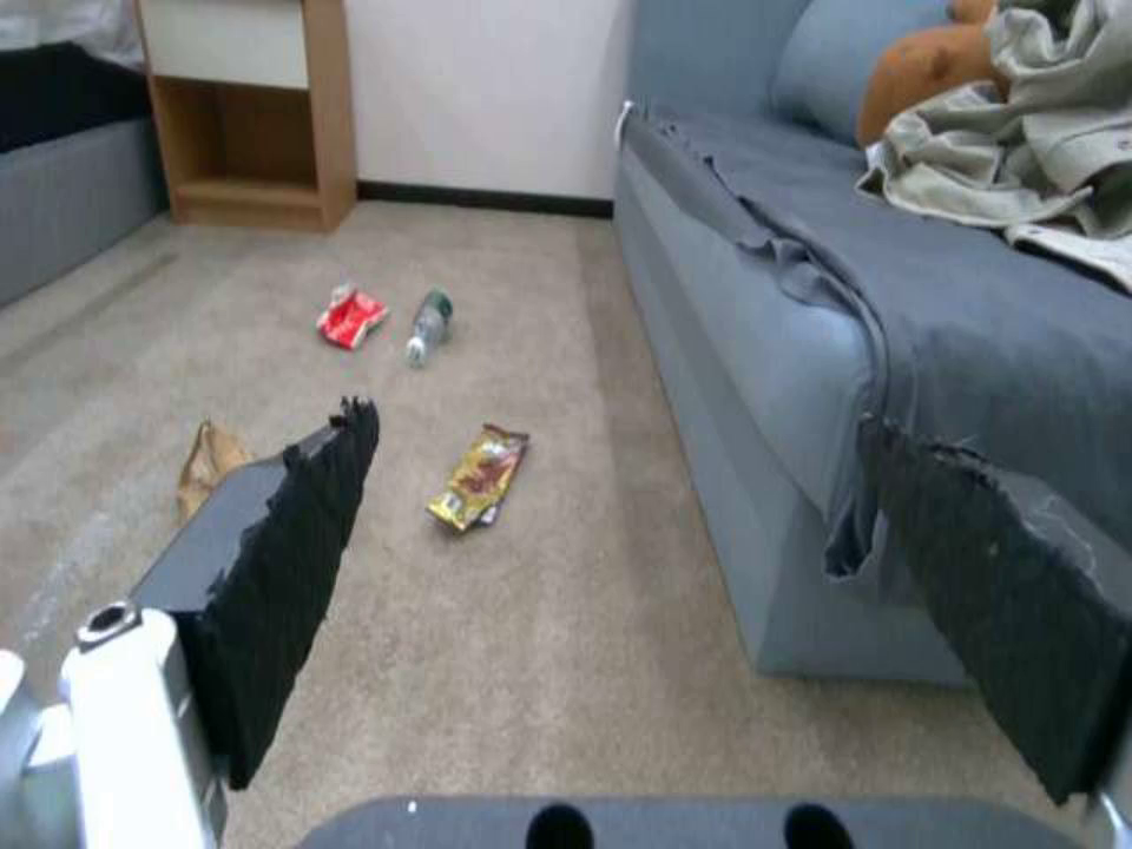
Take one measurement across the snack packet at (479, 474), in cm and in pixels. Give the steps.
Real span ~ 7.9 cm
Edge pixels: (460, 461), (505, 493)
Apparent span = sqrt((505 - 460)**2 + (493 - 461)**2) = 55 px
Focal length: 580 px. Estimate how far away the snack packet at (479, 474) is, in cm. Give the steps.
Distance from the camera = focal length * real span / apparent span = 580 * 7.9 / 55 = 83.3 cm
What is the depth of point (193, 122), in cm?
155.9
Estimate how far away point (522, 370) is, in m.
1.064
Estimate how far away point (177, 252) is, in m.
1.355
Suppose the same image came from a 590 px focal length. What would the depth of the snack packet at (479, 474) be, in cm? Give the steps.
Distance from the camera = focal length * real span / apparent span = 590 * 7.9 / 55 = 84.7 cm
